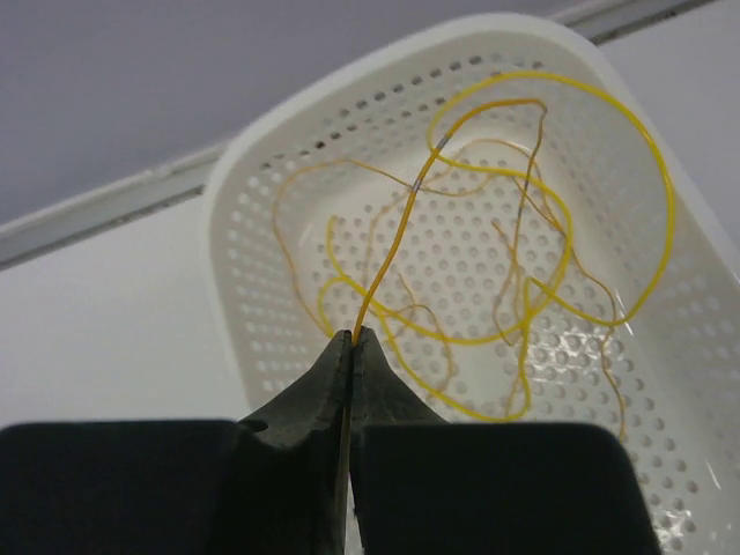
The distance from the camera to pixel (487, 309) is 29.3 cm.
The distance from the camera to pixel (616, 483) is 3.1 cm.
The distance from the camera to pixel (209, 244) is 25.7 cm.
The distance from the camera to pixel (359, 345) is 12.6 cm.
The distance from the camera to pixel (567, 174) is 28.6 cm.
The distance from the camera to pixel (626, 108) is 21.4 cm.
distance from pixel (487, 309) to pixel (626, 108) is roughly 13.6 cm
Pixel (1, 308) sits 39.7 cm from the camera.
